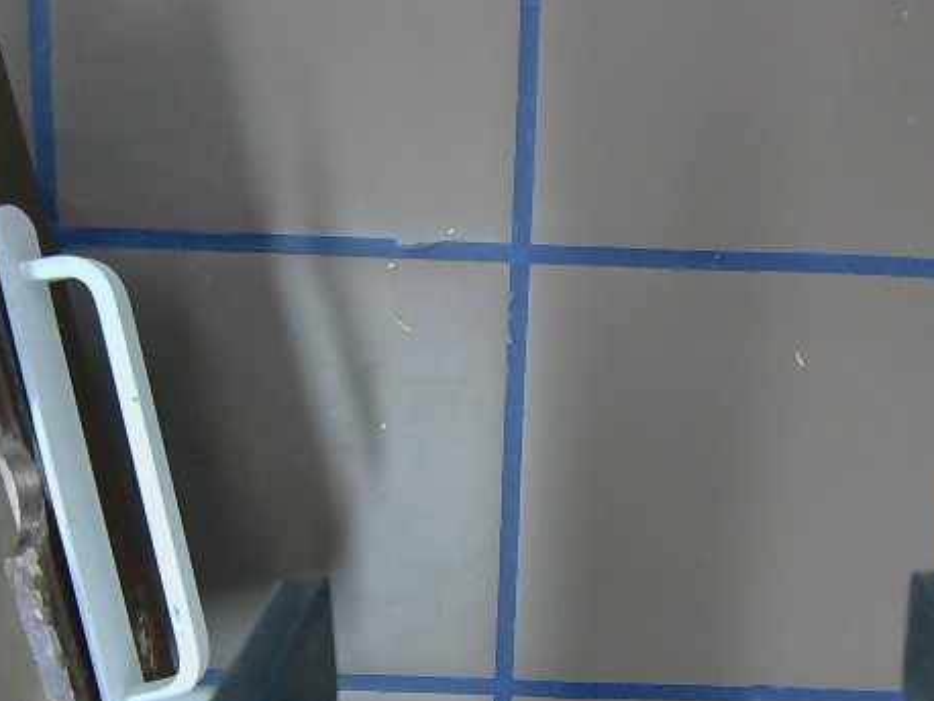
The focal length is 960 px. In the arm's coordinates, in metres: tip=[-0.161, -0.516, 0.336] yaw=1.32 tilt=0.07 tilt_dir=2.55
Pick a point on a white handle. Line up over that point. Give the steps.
White handle: at (27, 272)
Spot straight below the gripper: (572, 351)
Offset right in the image ≈ -0.204 m
Offset up in the image ≈ 0.050 m
Image right, in the arm's axes = (cos(yaw), sin(yaw)) = (cos(1.32), sin(1.32)) = (0.248, 0.969)
Image up, in the arm's axes = (-sin(yaw), cos(yaw)) = (-0.969, 0.248)
Move = offset right · image right + offset up · image up = -0.204 · (0.248, 0.969) + 0.050 · (-0.969, 0.248) = (-0.099, -0.185) m
Goal = tip + move = (-0.161, -0.516) + (-0.099, -0.185) = (-0.260, -0.701) m
Distance to move = √((-0.099)² + (-0.185)²) = 0.210 m
Already lined up (within 0.02 m)? 0.210 ≥ 0.02, so no
